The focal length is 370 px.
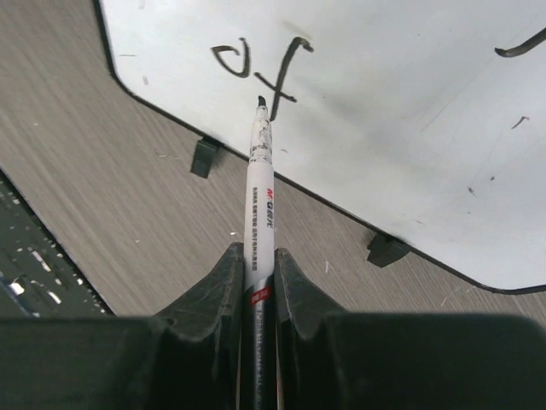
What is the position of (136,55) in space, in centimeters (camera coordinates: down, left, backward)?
(-8.3, 7.6, -20.3)

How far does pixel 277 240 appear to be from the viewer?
0.285 metres

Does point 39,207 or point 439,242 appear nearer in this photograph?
point 439,242

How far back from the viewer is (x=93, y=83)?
26.4cm

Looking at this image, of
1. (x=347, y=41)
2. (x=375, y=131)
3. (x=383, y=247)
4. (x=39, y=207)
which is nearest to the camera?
(x=347, y=41)

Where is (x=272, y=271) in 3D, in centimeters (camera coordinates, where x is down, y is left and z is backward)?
(2.1, 0.0, -11.8)

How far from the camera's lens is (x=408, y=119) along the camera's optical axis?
159 millimetres

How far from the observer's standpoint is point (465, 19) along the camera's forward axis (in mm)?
116

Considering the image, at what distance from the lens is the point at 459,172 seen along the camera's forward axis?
0.173m

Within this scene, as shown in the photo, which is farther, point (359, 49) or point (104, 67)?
point (104, 67)

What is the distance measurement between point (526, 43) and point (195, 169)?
0.188m

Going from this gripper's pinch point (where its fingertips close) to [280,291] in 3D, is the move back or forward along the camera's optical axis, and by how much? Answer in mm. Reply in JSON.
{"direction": "back", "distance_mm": 52}

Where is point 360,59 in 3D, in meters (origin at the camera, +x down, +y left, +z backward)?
(-0.056, -0.034, -0.144)

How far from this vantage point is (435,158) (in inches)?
6.76

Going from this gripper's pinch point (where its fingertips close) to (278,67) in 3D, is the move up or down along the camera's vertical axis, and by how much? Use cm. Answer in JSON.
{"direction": "up", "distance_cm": 8.2}

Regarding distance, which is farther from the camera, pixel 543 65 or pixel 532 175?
pixel 532 175

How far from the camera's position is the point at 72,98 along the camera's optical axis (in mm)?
268

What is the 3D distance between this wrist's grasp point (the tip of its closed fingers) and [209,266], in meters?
0.155

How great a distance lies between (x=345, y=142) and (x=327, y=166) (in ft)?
0.091

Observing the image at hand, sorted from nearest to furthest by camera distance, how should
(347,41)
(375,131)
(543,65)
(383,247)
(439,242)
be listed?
(543,65) → (347,41) → (375,131) → (439,242) → (383,247)

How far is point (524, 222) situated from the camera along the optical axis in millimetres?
182

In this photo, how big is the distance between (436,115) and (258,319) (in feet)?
0.356

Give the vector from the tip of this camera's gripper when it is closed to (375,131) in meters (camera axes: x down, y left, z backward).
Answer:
(-0.054, -0.053, -0.024)

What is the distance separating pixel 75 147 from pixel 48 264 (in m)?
0.105

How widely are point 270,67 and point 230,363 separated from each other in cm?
13.1

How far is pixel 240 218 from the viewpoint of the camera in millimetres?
282
